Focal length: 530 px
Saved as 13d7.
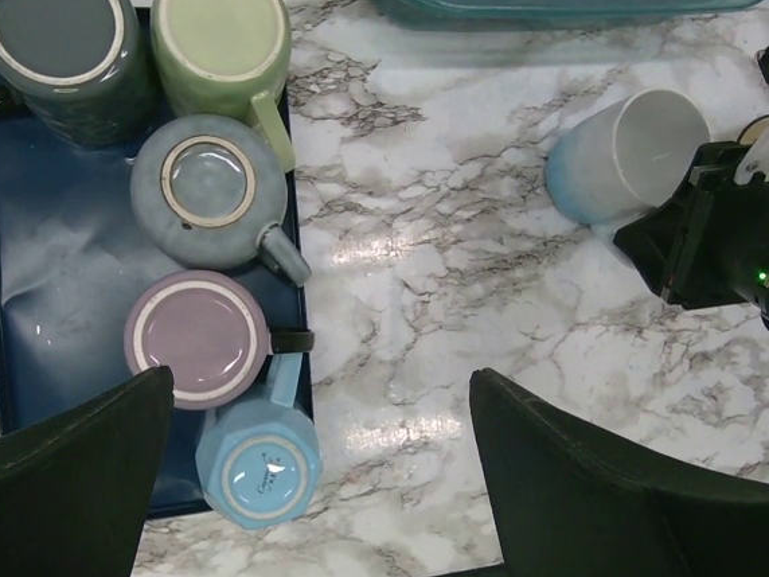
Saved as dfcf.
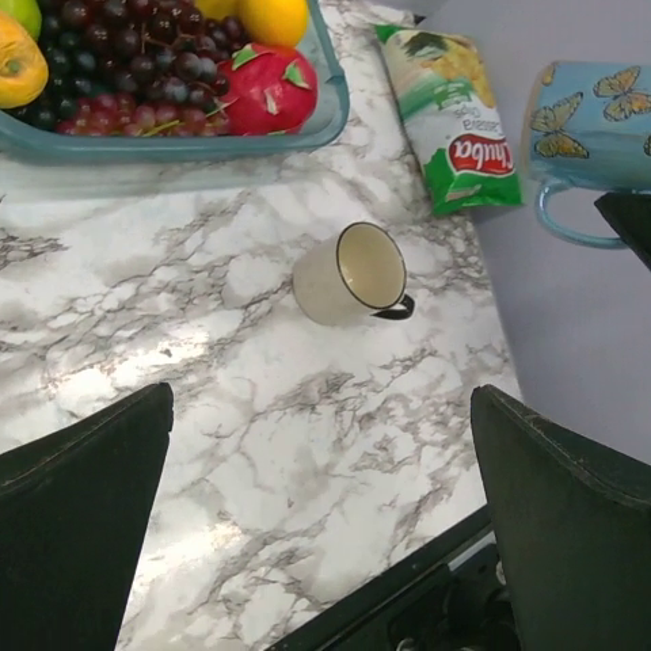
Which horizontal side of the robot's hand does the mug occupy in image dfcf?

right

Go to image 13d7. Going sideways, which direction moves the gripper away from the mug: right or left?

right

